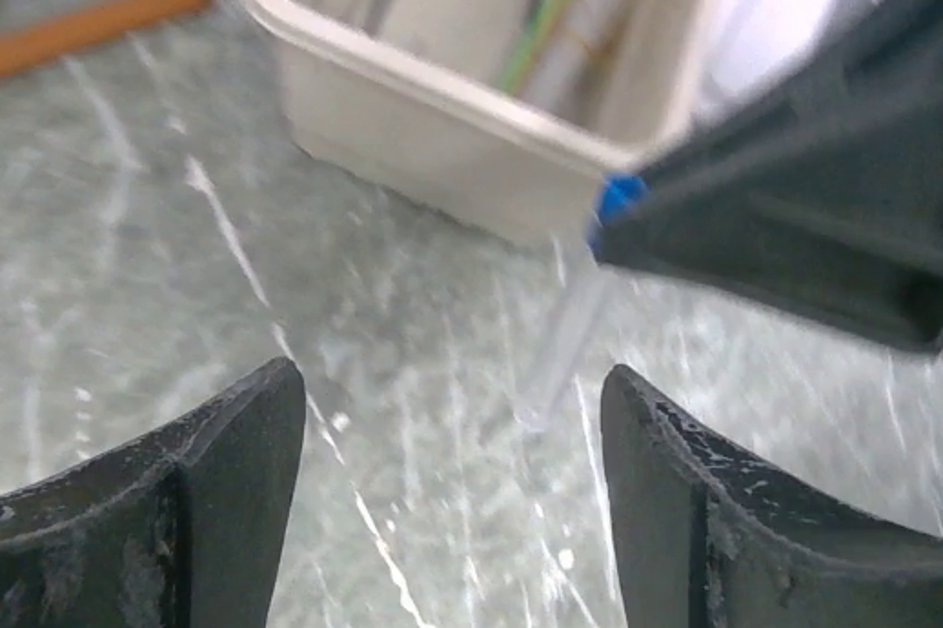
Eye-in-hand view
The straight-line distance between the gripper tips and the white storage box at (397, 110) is 24.8 centimetres.
